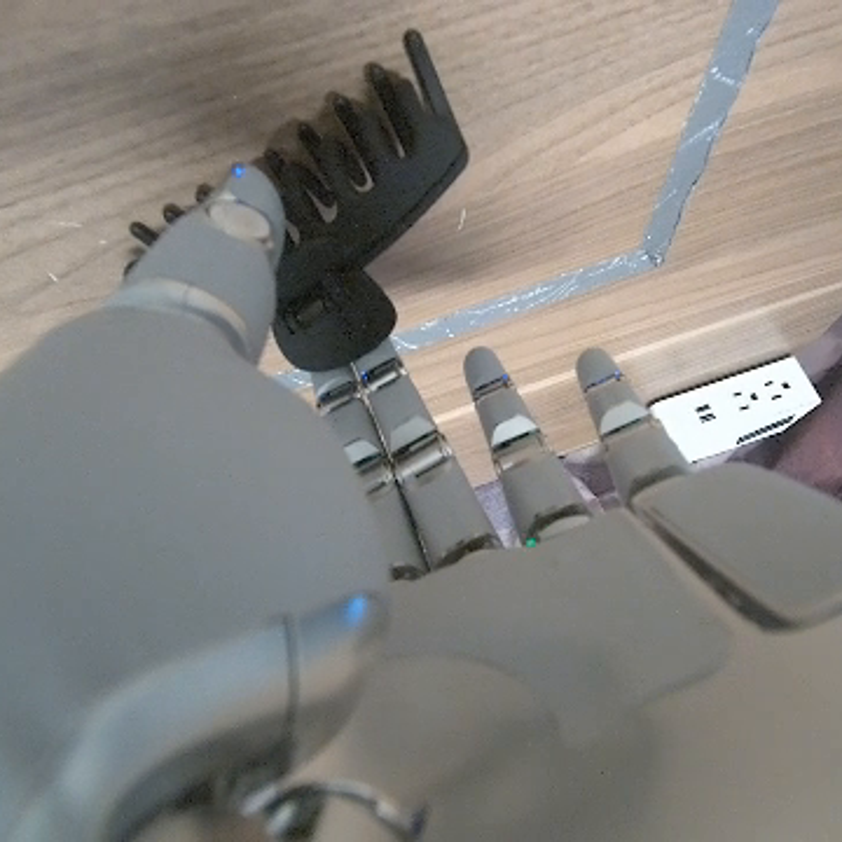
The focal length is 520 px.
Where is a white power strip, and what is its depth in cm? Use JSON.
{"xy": [744, 408], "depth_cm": 44.8}
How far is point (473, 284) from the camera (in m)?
0.240
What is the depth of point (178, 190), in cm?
15.7
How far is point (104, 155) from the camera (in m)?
0.142
